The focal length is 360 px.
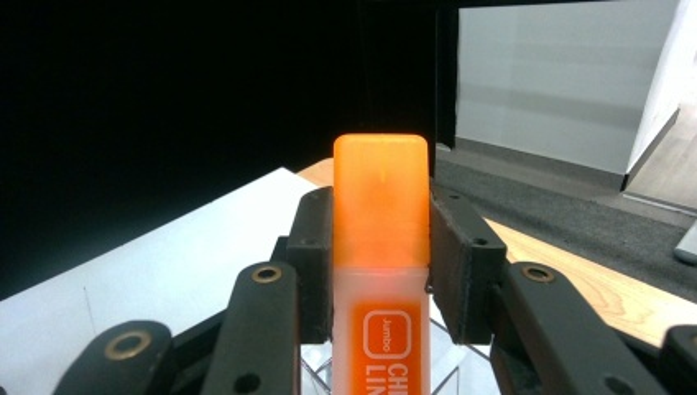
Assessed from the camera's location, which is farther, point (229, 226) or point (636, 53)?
point (636, 53)

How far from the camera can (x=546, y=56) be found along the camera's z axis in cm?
137.8

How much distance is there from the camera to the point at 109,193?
78.8 cm

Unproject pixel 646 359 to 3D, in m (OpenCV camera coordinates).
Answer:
(0.051, 0.028, 0.061)

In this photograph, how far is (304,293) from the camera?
0.07m

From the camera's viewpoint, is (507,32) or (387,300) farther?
(507,32)

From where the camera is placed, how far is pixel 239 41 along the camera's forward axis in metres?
0.90

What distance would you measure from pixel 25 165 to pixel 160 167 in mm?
242

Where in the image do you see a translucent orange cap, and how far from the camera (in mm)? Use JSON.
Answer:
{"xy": [378, 247], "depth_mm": 92}

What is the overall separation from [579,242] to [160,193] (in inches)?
51.78

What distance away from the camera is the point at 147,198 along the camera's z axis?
2.786ft

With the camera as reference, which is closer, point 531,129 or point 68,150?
point 68,150

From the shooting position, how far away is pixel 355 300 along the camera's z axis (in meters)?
0.09

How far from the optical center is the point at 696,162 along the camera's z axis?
147.7 centimetres

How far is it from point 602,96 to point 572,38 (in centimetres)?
23.7

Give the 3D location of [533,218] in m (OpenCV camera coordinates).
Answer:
(0.709, 0.081, 1.361)

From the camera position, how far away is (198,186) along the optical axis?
0.94 meters

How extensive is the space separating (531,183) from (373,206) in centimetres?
166.1
